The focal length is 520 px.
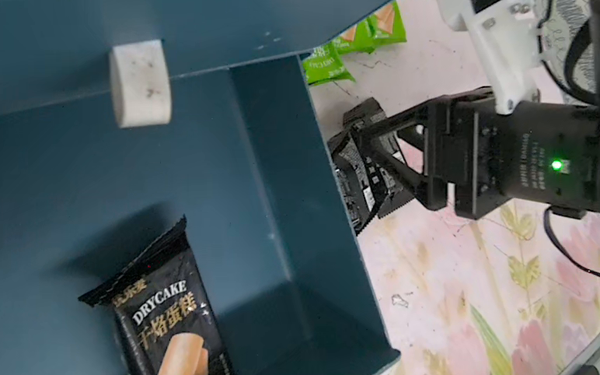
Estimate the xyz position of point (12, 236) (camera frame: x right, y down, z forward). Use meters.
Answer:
(-0.128, 0.019, 0.243)

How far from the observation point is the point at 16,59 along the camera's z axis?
4.67 inches

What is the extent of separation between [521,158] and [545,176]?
16 millimetres

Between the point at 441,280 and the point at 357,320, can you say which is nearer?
the point at 357,320

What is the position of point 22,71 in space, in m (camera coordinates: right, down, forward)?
(-0.067, -0.027, 0.127)

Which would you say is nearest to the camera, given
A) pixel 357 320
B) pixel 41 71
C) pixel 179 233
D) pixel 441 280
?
pixel 41 71

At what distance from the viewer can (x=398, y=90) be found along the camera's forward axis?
0.47 meters

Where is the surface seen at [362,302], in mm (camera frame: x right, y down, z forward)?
(31, 51, 265)

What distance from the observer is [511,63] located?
0.987ft

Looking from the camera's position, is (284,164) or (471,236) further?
(471,236)

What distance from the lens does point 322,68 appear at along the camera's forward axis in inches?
15.76

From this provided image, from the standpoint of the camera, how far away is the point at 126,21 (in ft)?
0.39

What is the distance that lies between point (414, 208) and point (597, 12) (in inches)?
9.66

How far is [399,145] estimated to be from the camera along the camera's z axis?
17.49 inches

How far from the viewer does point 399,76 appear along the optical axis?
476mm

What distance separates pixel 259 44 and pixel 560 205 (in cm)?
21.4

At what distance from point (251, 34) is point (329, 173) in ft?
0.37

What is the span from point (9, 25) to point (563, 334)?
57.6 cm

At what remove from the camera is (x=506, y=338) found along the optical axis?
1.623 feet

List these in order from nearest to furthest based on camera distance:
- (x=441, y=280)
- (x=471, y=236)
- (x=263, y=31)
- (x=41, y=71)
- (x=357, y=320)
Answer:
(x=41, y=71) → (x=263, y=31) → (x=357, y=320) → (x=441, y=280) → (x=471, y=236)

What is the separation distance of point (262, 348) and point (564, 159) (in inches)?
7.60

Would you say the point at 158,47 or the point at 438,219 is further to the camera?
the point at 438,219

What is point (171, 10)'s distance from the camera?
0.12m
